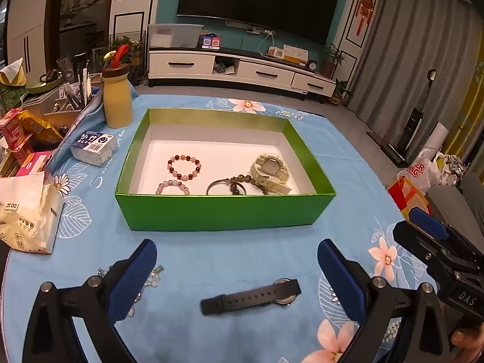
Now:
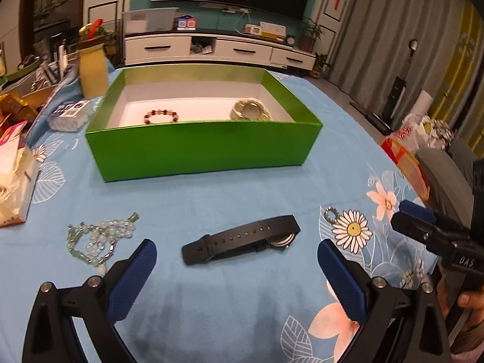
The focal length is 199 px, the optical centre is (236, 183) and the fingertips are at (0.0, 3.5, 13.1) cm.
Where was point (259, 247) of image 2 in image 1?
[264, 304]
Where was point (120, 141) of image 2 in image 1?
[149, 205]
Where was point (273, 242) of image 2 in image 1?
[277, 300]
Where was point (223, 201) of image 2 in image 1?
[239, 261]
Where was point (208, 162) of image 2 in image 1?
[228, 224]
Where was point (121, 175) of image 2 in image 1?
[146, 227]
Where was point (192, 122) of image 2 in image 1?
[217, 197]
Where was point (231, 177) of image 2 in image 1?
[248, 236]
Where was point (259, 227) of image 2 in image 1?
[266, 291]
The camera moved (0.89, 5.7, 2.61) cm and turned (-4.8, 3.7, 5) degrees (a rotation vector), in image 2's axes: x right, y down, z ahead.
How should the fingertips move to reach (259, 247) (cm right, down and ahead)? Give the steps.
Match in image 1: (264, 304)
Lens distortion: too large to triangulate
Depth: about 18.8 cm
Right of the camera: about 2.2 cm
Down from the camera: about 6.3 cm
From the fingertips = (right, down, depth) - fingertips = (2.2, 6.3, 18.8) - (0.0, 3.5, 13.1) = (2.2, 2.8, 5.7) cm
Between the fingers? no
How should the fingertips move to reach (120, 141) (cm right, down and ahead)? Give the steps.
Match in image 1: (149, 205)
Lens distortion: too large to triangulate
Depth: about 16.8 cm
Right of the camera: about -11.4 cm
Down from the camera: about -4.2 cm
From the fingertips = (right, down, depth) - fingertips = (-11.4, -4.2, 16.8) - (0.0, 3.5, 13.1) = (-11.4, -7.7, 3.7) cm
Between the fingers? no
